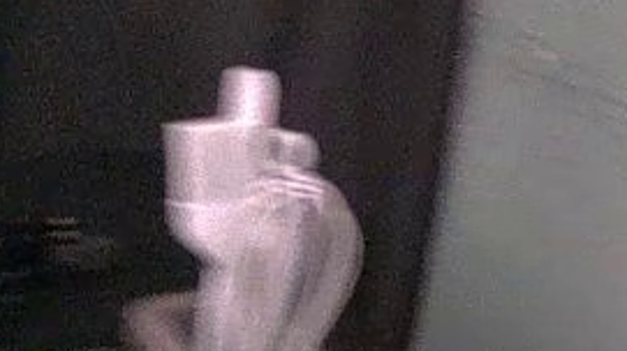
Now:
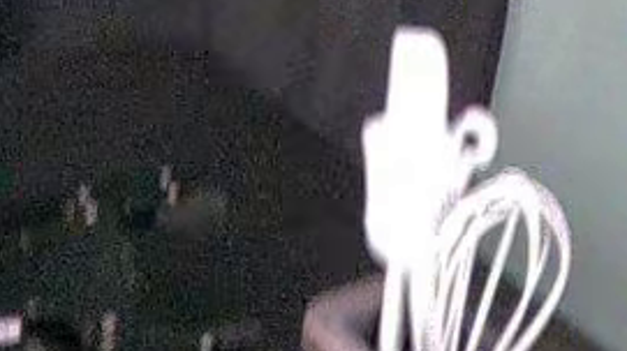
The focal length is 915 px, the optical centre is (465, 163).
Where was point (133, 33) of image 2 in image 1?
[97, 139]
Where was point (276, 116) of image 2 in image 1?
hidden
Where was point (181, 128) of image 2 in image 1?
[124, 217]
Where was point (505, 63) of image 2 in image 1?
[452, 184]
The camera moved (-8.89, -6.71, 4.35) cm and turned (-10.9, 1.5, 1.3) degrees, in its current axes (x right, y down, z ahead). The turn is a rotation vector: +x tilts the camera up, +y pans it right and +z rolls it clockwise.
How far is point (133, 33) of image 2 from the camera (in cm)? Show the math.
Match in image 1: (97, 139)
Lens distortion: small
Without the rotation = (97, 139) rotated by (10.9, -1.5, -1.3) degrees = (58, -30)
Shift in x = 58 - 133 = -75 px
Pixels from centre = 58 - 465 = -407 px
Depth = (focal length * move right - pixels from centre * move ahead) / shift = (915 * (-8.89) - (-407) * 4.35) / (-75) = (-8134.35 - (-1770.45)) / (-75) = -6363.9 / (-75) = 84.9 cm
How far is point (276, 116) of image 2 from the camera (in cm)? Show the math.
Match in image 1: hidden, so can't triangulate
Depth ~ 77.5 cm
